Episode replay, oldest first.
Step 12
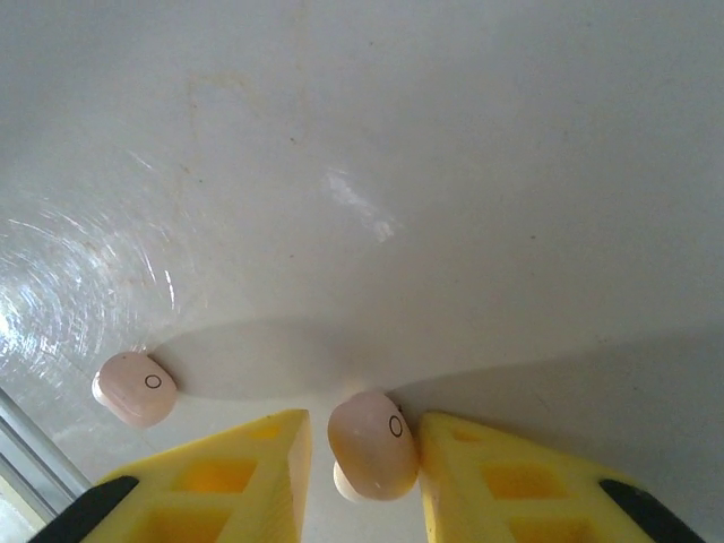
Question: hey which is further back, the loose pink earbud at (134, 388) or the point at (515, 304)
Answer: The loose pink earbud at (134, 388)

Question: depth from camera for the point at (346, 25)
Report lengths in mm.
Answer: Approximately 67 millimetres

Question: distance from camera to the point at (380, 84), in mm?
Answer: Approximately 68 millimetres

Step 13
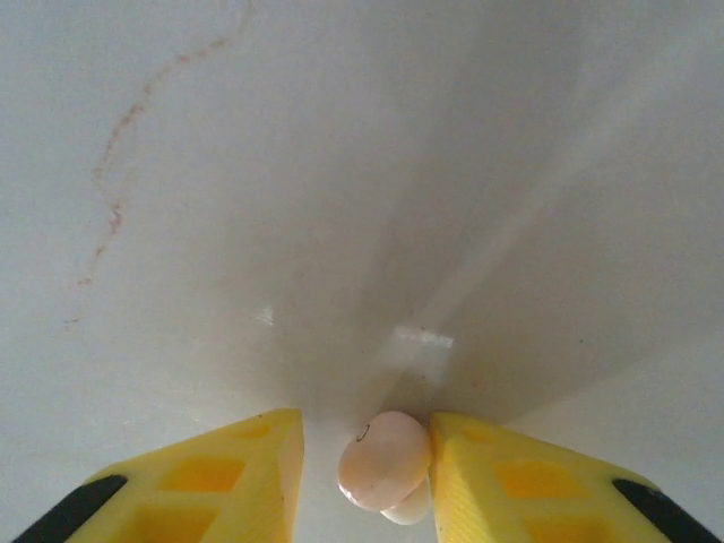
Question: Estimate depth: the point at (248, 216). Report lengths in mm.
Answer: Approximately 77 millimetres

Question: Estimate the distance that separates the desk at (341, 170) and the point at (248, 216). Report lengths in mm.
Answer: Approximately 19 millimetres

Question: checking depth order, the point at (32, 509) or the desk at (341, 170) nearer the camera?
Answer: The desk at (341, 170)

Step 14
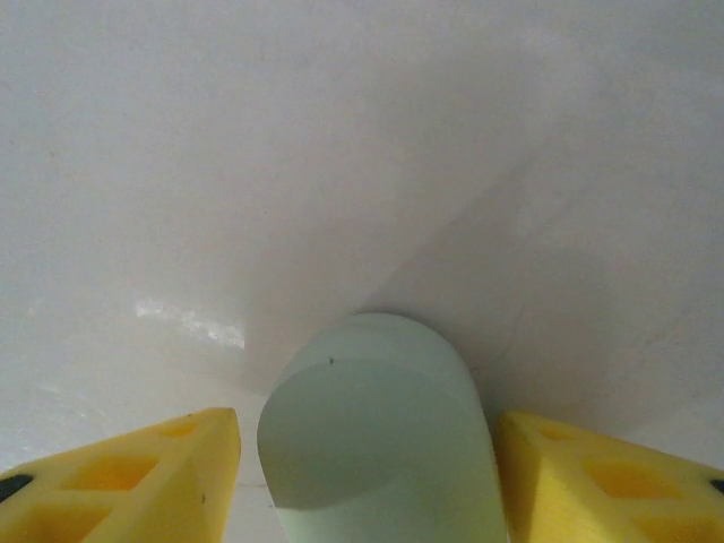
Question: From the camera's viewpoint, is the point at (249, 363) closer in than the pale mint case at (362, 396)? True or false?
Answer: False

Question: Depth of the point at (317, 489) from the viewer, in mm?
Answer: Approximately 79 millimetres

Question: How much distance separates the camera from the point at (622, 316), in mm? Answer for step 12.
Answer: Approximately 66 millimetres

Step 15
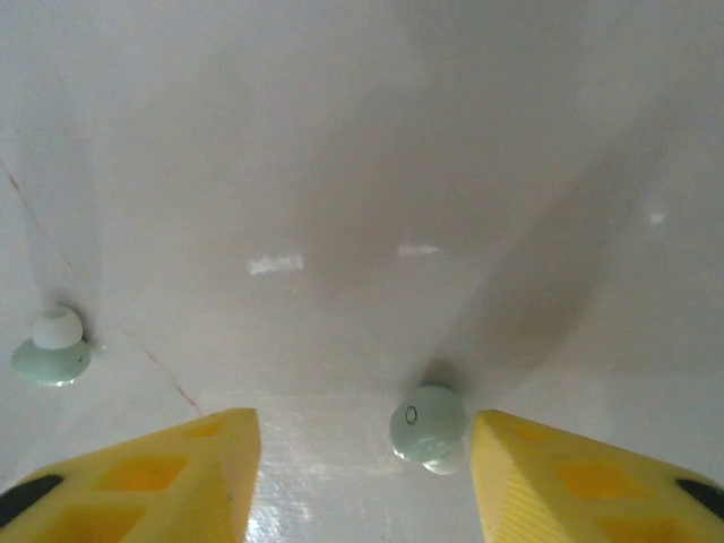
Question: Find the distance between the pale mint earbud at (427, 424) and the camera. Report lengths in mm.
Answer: Approximately 103 millimetres

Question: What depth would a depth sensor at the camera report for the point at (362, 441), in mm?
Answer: Approximately 129 millimetres

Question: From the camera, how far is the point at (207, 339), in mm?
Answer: Approximately 121 millimetres

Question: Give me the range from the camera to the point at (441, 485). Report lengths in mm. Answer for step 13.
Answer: Approximately 82 millimetres

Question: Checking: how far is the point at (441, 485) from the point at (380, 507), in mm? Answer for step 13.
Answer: Approximately 14 millimetres

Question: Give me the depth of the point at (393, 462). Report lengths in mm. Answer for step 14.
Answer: Approximately 75 millimetres

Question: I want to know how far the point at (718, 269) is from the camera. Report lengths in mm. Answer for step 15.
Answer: Approximately 79 millimetres

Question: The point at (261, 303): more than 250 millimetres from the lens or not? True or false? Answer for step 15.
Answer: False

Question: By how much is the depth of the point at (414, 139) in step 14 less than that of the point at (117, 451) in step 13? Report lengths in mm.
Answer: 38 millimetres

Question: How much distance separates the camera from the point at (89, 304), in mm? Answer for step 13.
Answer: Approximately 94 millimetres

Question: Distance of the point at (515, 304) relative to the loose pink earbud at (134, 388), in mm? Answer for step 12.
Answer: Approximately 96 millimetres

